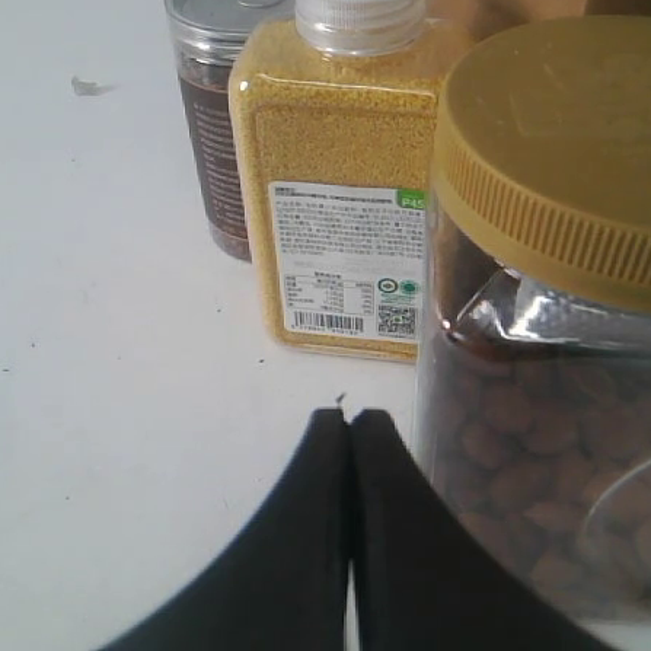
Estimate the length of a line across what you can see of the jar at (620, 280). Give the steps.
Physical size: about 17.5 cm
Opposite edges: (599, 616), (637, 17)
Size in pixels = sqrt((637 - 599)^2 + (616 - 17)^2) = 600 px
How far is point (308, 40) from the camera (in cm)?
22.1
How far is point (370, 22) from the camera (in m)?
0.21
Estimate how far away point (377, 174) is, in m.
0.23
